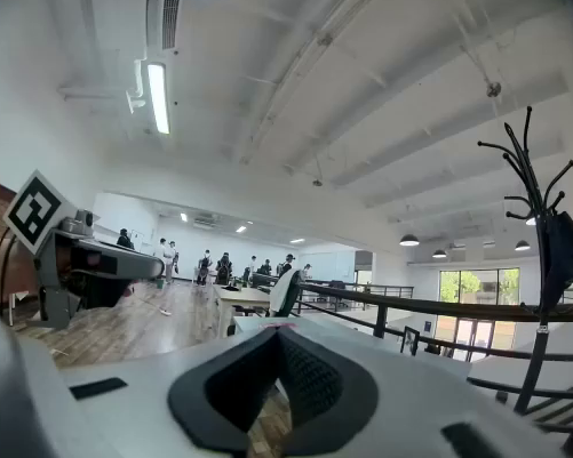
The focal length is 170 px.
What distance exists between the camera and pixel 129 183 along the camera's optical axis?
2.795 metres

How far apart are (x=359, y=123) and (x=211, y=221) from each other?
5.103 m

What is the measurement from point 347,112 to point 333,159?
4.422ft

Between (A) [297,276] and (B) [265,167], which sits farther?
(B) [265,167]

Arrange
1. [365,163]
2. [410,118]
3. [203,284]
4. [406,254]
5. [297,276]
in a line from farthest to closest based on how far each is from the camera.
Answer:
[406,254]
[203,284]
[365,163]
[410,118]
[297,276]

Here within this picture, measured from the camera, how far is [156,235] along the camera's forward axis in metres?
5.198

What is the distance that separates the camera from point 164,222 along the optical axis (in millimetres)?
5384

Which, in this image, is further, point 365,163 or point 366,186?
point 366,186

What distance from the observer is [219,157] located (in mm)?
3723

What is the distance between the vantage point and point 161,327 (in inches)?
83.51

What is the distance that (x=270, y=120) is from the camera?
2.579 metres

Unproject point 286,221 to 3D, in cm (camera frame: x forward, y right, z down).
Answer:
(424.7, 0.2, -20.1)

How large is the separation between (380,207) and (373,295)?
191.24 inches

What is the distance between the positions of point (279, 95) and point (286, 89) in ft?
0.437

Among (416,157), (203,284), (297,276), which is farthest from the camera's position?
(203,284)

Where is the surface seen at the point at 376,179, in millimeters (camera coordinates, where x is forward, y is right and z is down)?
(4296, 2416, -1336)

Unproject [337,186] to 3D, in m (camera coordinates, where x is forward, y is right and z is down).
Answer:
(4.810, 1.473, -1.219)

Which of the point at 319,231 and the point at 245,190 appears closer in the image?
the point at 245,190

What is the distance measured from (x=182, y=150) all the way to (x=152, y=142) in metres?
0.754

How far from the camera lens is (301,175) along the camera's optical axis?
462.6 centimetres

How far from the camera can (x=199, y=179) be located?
136.20 inches

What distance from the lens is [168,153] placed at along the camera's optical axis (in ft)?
10.623

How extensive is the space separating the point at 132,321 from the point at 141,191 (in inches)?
99.55
